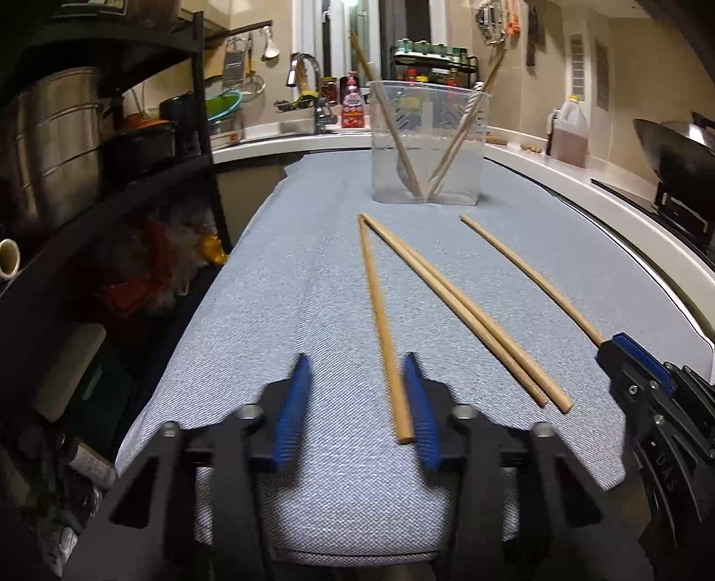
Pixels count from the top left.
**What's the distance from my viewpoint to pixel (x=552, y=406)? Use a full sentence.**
Pixel (x=552, y=406) has a depth from the camera of 10.2 centimetres.

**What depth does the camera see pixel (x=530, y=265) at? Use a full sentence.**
Along the camera's viewing axis, pixel (x=530, y=265) is 20.7 centimetres out.

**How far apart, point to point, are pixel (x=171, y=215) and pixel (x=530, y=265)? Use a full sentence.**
Pixel (x=171, y=215) and pixel (x=530, y=265) sit about 95.0 centimetres from each other.

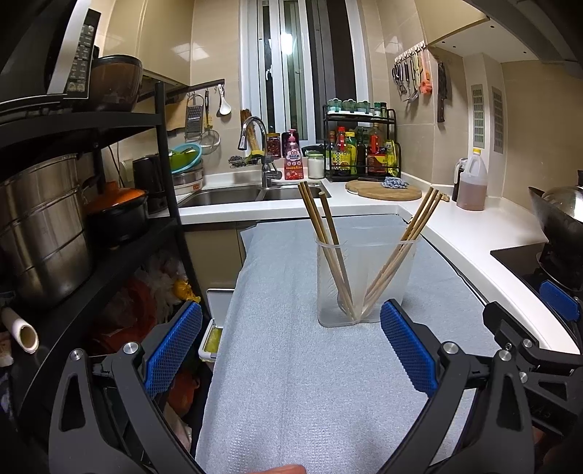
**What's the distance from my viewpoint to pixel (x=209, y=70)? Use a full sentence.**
Pixel (x=209, y=70) has a depth from the camera of 98.6 centimetres.

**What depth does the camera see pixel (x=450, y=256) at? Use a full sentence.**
Along the camera's viewing axis, pixel (x=450, y=256) is 44.6 centimetres out.

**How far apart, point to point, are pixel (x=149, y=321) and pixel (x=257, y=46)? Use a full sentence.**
Pixel (x=149, y=321) and pixel (x=257, y=46) sit about 157.3 centimetres from each other.

